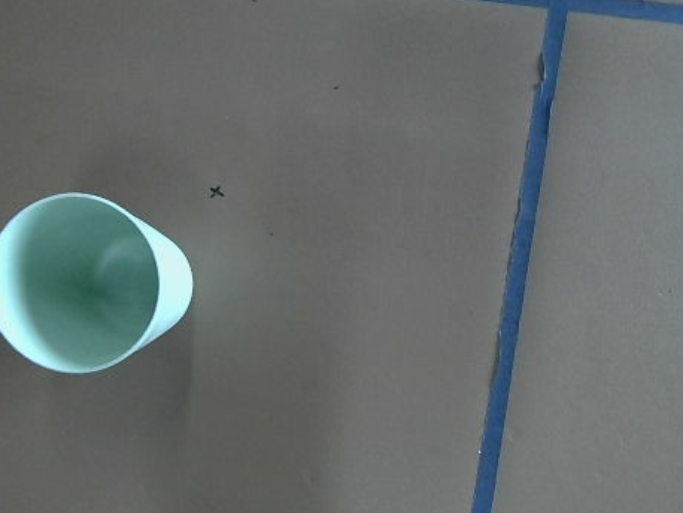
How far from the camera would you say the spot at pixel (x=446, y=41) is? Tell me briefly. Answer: About 36.8 centimeters from the camera.
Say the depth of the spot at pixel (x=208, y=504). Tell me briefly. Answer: 36.6 centimeters from the camera.
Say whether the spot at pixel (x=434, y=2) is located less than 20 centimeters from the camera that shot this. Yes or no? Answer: no
